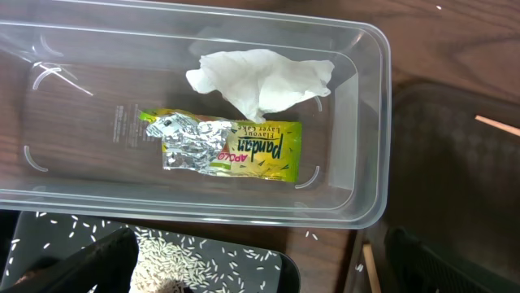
The distance from the fingertips to the crumpled white tissue is 139 mm.
Measured at the fingertips, my distance to the green-yellow foil wrapper is 150 mm.
